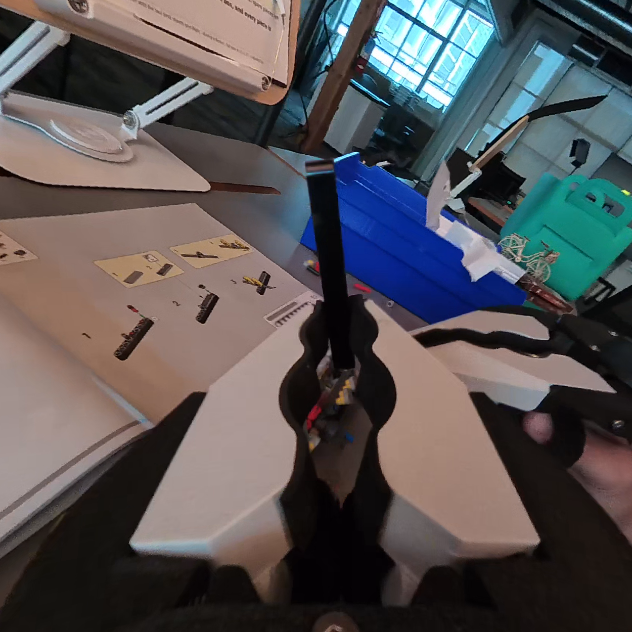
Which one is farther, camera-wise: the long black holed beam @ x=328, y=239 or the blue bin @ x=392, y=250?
the blue bin
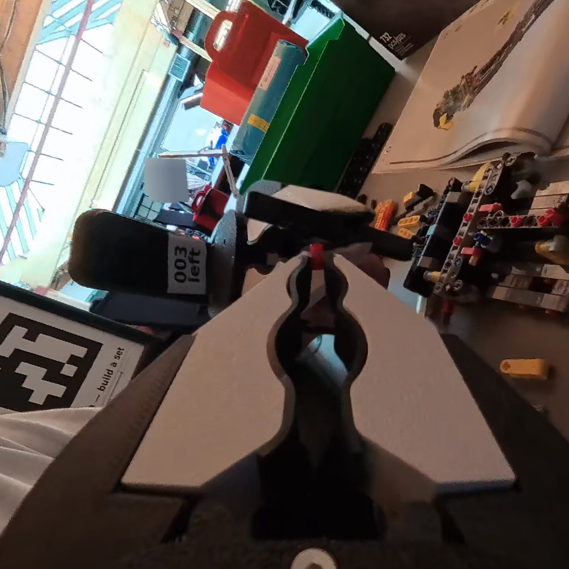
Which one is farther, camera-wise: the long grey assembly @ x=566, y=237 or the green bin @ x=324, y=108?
the green bin
